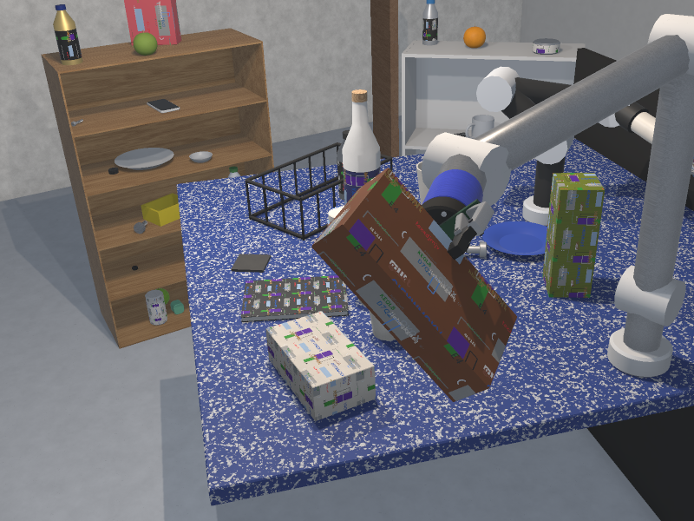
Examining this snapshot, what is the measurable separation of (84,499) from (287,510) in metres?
0.57

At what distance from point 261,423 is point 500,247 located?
2.121ft

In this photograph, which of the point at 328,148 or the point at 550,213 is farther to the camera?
the point at 328,148

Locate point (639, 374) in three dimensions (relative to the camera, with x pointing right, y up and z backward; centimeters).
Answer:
(43.3, -16.9, -108.8)

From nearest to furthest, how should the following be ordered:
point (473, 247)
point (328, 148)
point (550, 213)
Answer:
point (550, 213) → point (473, 247) → point (328, 148)

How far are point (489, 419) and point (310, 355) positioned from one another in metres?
0.27

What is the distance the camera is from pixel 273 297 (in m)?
1.32

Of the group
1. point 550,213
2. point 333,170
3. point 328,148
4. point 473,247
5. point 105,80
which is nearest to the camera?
point 550,213

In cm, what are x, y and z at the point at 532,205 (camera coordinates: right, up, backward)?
(39.4, 11.7, -156.3)

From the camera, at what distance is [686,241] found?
1.47 meters

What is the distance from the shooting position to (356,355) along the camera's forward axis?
1067 millimetres

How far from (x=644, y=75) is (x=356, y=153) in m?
0.68

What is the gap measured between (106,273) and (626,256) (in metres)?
1.96

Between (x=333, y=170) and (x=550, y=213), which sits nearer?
(x=550, y=213)

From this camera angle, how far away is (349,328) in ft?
4.06

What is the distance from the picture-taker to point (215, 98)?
2.60 m

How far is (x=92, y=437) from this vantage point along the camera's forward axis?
2253mm

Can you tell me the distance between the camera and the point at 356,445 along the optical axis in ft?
3.24

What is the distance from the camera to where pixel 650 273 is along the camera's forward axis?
102.8 cm

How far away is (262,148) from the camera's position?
106.76 inches

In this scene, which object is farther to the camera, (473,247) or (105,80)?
(105,80)

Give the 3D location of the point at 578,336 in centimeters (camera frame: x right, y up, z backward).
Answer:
(37.5, -12.3, -119.2)

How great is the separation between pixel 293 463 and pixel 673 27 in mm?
715
